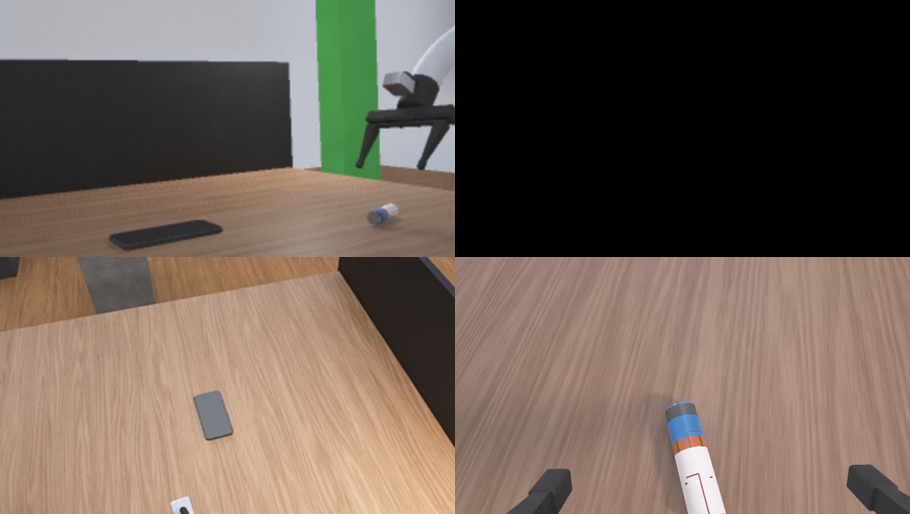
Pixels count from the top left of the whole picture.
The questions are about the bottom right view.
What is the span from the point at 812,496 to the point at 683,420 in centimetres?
9.1

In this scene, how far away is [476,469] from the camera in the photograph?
20.3cm

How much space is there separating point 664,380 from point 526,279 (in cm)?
17.5

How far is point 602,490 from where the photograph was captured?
0.633 feet

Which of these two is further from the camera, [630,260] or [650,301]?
[630,260]

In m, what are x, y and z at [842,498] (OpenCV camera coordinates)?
(0.096, 0.069, 0.184)

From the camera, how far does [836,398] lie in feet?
0.705

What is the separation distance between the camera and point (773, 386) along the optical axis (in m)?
0.222

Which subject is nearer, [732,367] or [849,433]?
[849,433]

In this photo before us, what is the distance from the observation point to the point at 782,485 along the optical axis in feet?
0.621

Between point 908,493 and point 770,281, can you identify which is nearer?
point 908,493

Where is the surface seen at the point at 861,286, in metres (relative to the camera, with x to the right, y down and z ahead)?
(0.154, -0.086, 0.263)

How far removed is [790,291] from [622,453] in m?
0.194

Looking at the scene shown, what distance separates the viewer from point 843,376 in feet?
0.731

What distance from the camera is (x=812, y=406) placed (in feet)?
0.699

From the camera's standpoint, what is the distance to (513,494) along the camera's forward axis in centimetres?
19.5

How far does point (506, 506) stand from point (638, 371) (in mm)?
123

